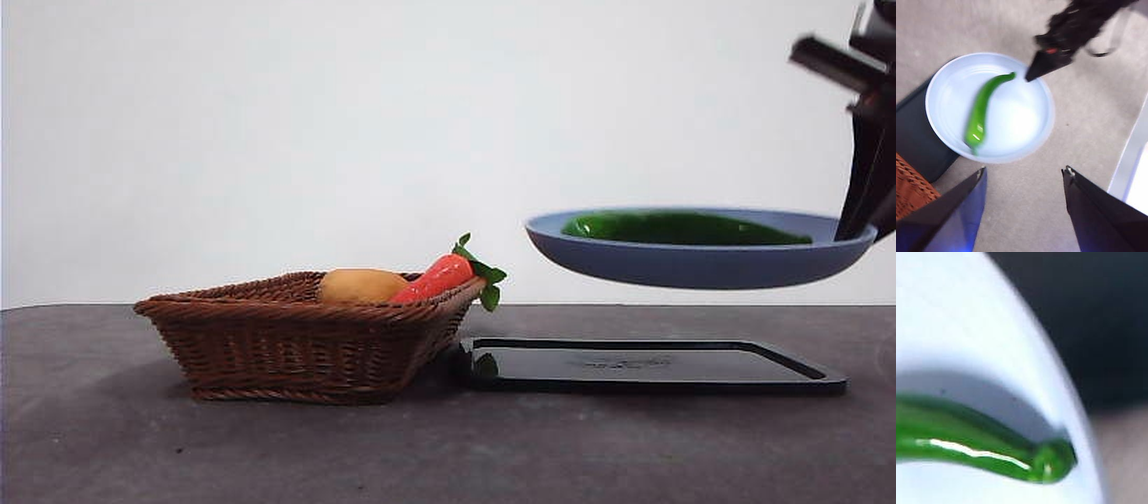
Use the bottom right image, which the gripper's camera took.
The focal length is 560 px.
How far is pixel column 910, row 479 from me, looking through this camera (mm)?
173
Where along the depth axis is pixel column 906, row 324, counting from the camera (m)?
0.160
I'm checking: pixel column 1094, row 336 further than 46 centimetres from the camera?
no
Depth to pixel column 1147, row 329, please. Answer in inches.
8.8
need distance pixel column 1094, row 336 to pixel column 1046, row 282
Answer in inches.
1.3
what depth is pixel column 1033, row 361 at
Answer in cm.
13.1
